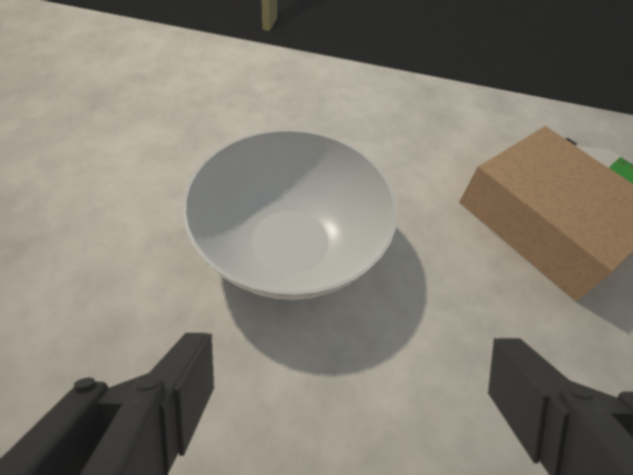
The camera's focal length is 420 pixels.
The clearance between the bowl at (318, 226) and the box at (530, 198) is 11.0 cm.
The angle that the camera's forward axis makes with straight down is 36°.
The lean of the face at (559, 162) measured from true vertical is 90°.
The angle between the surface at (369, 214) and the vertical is 34°.
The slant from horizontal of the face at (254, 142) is 76°.
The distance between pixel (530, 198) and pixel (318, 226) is 21.8 cm.
